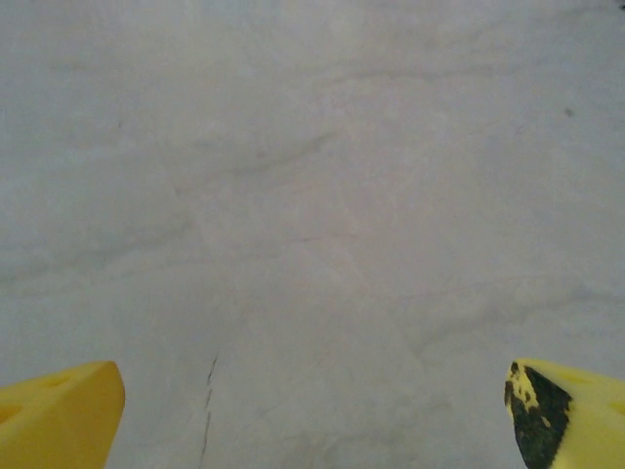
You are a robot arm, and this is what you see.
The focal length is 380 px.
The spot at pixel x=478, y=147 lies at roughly 22.2 centimeters from the camera.
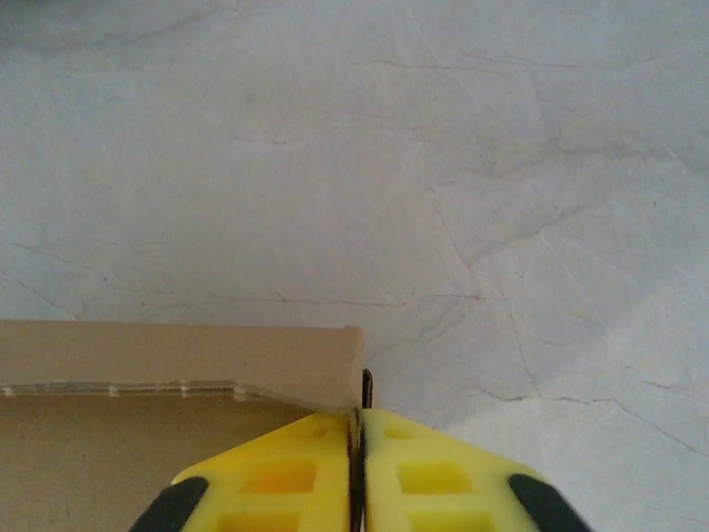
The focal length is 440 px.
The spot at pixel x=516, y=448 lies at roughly 21.6 centimeters from the camera.
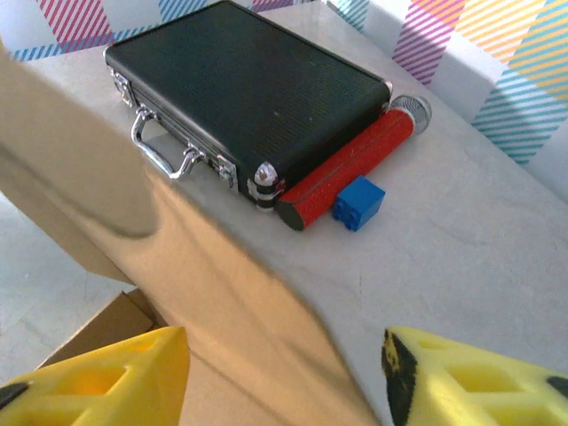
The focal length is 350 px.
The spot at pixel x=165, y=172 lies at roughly 38.5 centimeters from the camera.
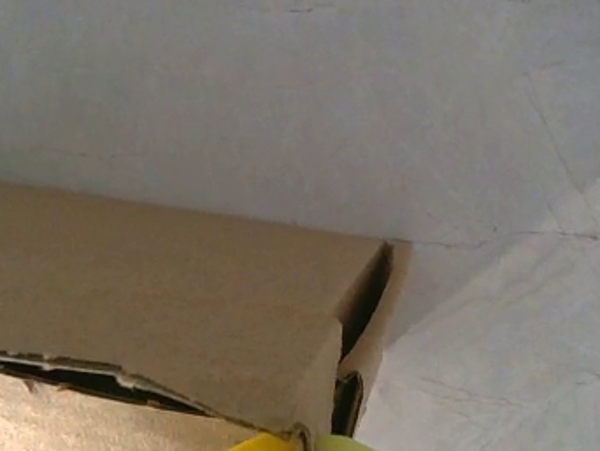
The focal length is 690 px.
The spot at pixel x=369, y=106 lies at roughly 24.1 centimeters from the camera.
